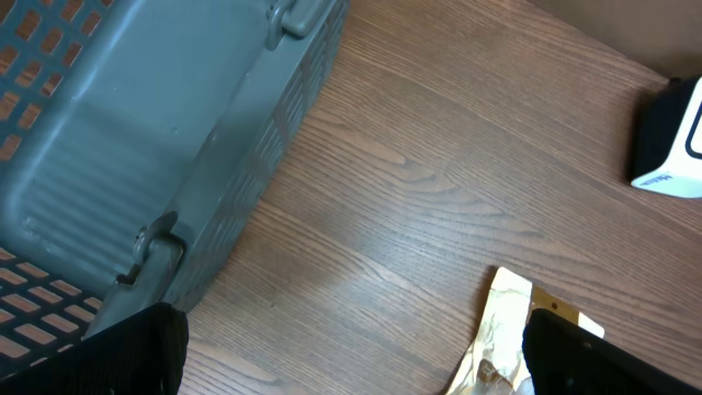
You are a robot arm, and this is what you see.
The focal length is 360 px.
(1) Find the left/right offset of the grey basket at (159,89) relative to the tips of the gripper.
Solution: left 0.22 m
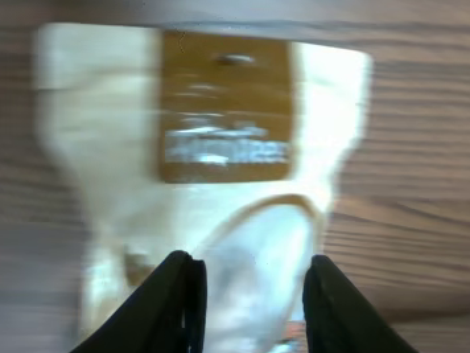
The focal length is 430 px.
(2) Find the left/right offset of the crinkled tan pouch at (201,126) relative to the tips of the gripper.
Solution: left 0.02 m
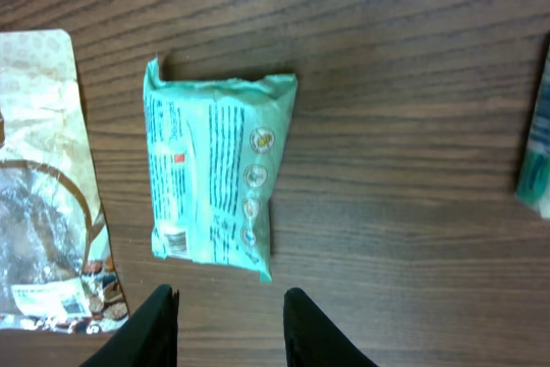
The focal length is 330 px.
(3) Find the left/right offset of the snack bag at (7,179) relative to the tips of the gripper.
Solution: left 0.15 m
